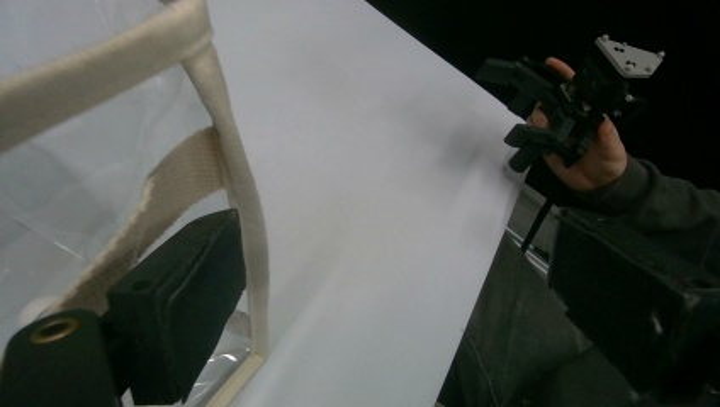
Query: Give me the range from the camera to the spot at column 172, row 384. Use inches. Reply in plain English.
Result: The distance between the lens and the spot at column 172, row 384 is 2.4 in.
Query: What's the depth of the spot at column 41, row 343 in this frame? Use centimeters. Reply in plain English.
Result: The estimated depth of the spot at column 41, row 343 from the camera is 5.5 cm.
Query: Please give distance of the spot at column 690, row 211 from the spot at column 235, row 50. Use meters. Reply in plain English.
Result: A straight line from the spot at column 690, row 211 to the spot at column 235, row 50 would be 0.547 m long.
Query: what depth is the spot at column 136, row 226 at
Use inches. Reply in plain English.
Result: The range from the camera to the spot at column 136, row 226 is 3.1 in.
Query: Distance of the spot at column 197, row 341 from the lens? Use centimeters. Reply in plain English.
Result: The estimated depth of the spot at column 197, row 341 from the camera is 7.0 cm.
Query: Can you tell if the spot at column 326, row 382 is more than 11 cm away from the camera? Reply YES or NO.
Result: YES
